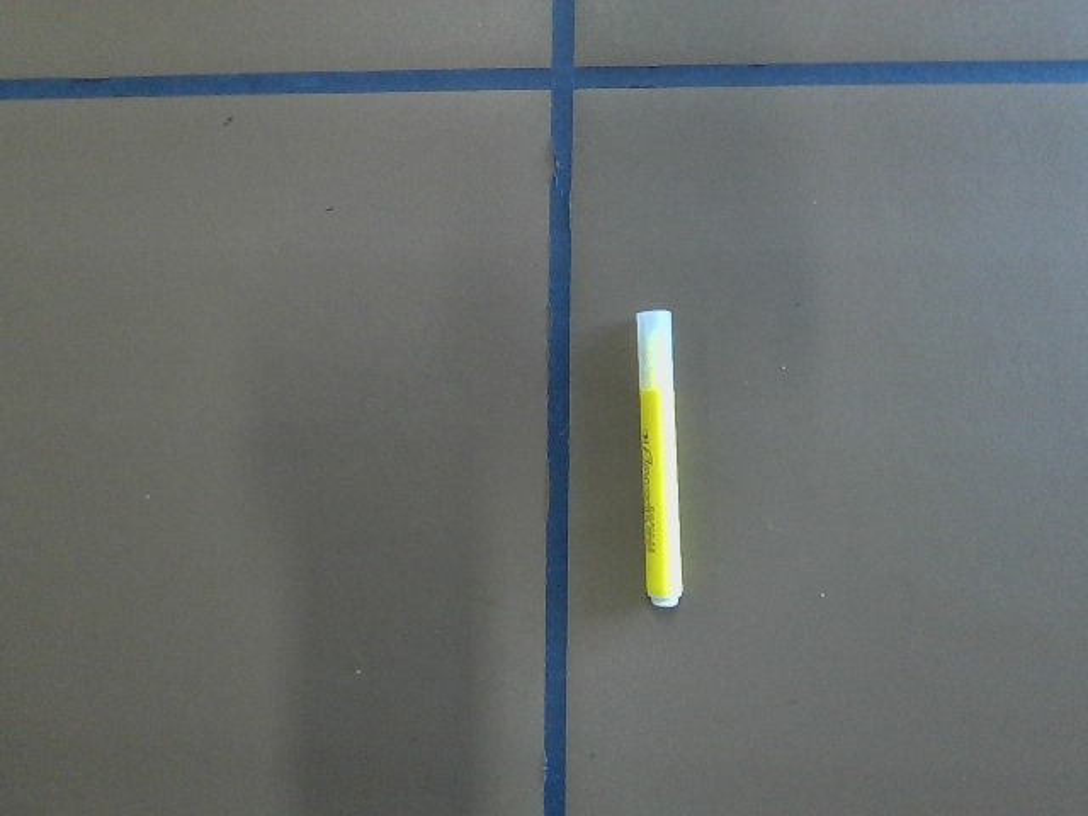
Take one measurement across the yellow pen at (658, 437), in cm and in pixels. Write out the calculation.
Physical size ~ 13.1 cm
Edges: (653, 312), (665, 605)
Apparent size = sqrt((665 - 653)**2 + (605 - 312)**2) = 293 px
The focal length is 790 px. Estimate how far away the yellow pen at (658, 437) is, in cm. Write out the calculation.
Depth = focal length * physical size / apparent size = 790 * 13.1 / 293 = 35.3 cm
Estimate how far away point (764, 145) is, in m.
0.361
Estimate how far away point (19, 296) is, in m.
0.381
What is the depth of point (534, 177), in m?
0.367
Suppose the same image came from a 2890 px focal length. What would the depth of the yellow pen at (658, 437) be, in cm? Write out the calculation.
Depth = focal length * physical size / apparent size = 2890 * 13.1 / 293 = 129.2 cm
